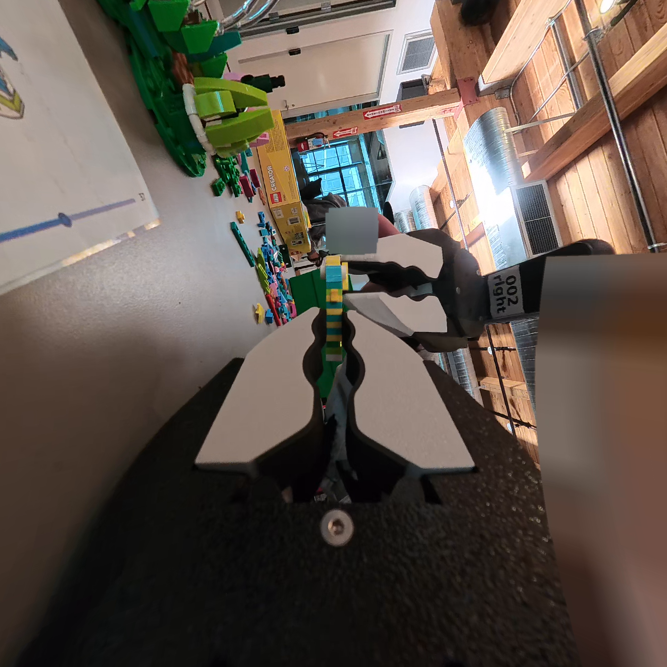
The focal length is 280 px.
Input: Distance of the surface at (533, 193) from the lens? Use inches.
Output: 96.3 in
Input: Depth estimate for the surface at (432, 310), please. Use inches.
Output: 7.8 in
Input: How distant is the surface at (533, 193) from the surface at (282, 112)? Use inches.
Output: 158.3 in
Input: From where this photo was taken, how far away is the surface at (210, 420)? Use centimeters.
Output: 7.3 cm
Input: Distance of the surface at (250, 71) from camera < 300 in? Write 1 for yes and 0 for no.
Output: 1
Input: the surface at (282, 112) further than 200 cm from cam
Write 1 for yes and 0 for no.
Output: 1
